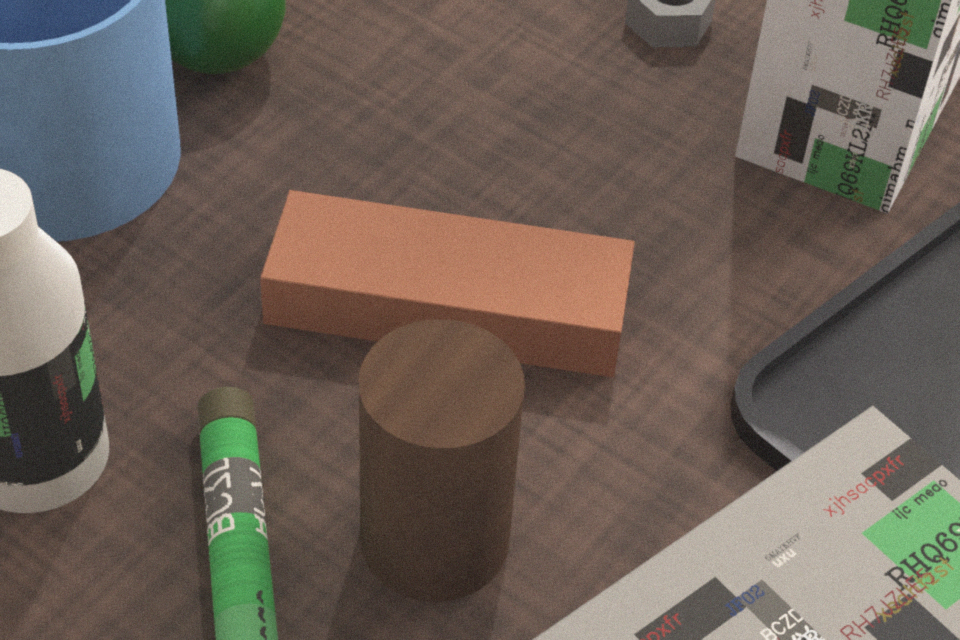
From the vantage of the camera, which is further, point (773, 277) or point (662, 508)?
point (773, 277)

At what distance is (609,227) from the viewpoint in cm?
68.8

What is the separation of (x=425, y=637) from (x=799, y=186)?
248 millimetres

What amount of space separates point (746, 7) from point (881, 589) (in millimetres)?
340

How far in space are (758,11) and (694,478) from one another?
250mm

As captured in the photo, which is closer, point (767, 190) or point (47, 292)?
point (47, 292)

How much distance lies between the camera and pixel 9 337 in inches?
20.89

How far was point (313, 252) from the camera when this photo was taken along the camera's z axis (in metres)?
0.639

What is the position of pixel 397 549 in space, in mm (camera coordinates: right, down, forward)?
(-25, 70, 560)

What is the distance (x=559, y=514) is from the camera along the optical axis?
1.970 feet

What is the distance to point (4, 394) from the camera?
54.6cm

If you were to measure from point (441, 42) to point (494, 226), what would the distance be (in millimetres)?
132

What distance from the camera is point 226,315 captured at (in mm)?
651

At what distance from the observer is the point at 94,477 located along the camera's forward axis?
599mm

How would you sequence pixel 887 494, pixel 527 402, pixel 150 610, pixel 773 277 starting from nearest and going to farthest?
pixel 887 494 < pixel 150 610 < pixel 527 402 < pixel 773 277

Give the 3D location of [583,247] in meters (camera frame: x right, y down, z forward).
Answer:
(0.036, -0.026, 0.646)

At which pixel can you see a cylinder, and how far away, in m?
[438,457], 0.520 m

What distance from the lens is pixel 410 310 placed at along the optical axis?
63.0cm
